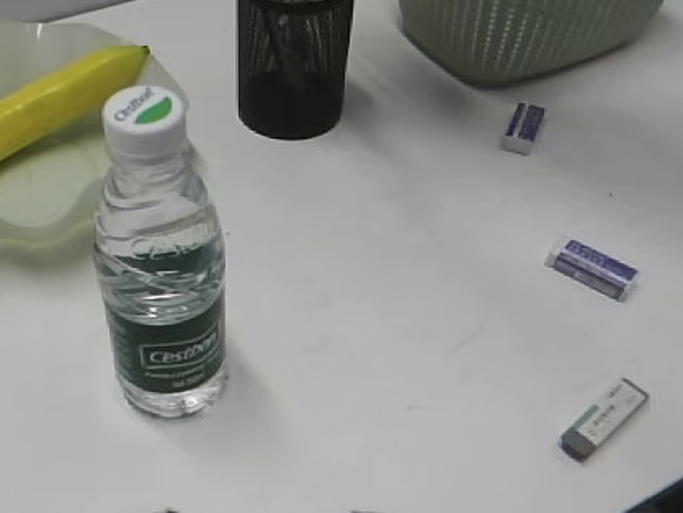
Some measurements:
Input: Before the grasp: does the bottle fit within a 22 millimetres grip aperture?
Output: No.
Input: closest to cam between the bottle and the eraser near <528, 120>?
Output: The bottle.
